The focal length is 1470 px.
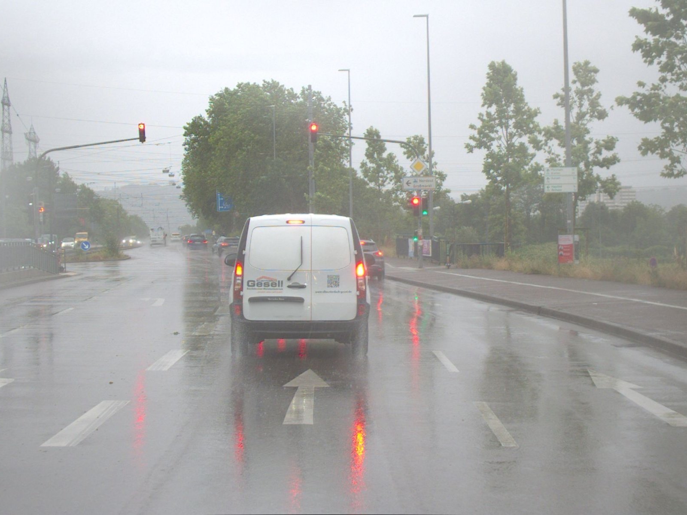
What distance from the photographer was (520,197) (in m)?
60.2

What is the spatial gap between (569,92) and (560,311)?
22.4 meters

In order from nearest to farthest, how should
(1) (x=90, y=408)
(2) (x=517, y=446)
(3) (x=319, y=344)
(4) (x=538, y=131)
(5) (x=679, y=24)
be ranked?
1. (2) (x=517, y=446)
2. (1) (x=90, y=408)
3. (3) (x=319, y=344)
4. (5) (x=679, y=24)
5. (4) (x=538, y=131)

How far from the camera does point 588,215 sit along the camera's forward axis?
48832mm

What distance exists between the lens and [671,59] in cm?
3563

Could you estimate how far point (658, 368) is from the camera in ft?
54.4

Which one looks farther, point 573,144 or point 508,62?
point 508,62

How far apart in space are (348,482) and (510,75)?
44.9 meters

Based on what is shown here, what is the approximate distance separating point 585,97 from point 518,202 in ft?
35.7

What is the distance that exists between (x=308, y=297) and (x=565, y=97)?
33183mm

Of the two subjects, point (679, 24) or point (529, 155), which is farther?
point (529, 155)

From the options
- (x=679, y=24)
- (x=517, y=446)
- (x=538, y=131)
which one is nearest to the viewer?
(x=517, y=446)

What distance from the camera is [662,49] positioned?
35.2 m

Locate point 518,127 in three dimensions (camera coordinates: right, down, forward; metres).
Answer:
(7.17, -5.28, 60.31)

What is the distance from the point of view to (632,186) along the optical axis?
49.1 metres

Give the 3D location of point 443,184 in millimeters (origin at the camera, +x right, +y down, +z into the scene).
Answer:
(4504, -3270, 66485)

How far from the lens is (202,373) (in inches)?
692

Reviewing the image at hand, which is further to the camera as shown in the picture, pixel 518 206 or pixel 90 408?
pixel 518 206

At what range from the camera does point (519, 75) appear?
60.6 m

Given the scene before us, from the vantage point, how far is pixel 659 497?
8.59 meters

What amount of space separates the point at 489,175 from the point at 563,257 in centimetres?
1914

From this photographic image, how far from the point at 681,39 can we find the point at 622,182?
13.8 meters

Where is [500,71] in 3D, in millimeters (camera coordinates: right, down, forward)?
(6463, -7607, 60663)
